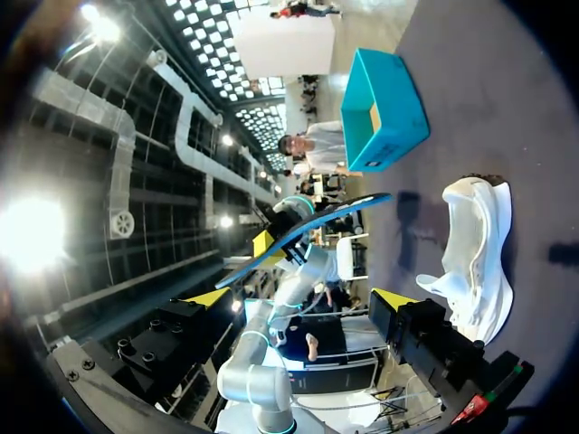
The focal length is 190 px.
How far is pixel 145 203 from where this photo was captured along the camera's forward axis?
10.882ft

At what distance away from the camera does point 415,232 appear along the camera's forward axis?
1.572ft

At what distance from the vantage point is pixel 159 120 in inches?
128.03

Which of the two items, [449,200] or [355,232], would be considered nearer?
[449,200]

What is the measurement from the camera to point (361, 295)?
11.677 ft

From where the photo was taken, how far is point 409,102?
35.0cm

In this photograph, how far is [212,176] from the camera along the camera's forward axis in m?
5.758

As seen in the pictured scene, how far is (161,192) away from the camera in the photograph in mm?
3837

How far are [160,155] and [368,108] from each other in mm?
4999

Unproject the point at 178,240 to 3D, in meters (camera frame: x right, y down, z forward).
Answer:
(-3.442, 0.498, 4.502)

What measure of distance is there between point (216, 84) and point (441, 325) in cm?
758.1

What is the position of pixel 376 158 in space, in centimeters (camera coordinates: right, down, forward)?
(23.8, -20.3, 55.3)

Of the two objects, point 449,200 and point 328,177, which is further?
point 328,177

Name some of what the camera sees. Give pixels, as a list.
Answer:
- insole [338, 212]

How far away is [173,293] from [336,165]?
446.0 cm

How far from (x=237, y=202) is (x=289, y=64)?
5.216 meters

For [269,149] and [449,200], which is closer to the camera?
[449,200]

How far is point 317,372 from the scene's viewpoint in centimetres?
213.7
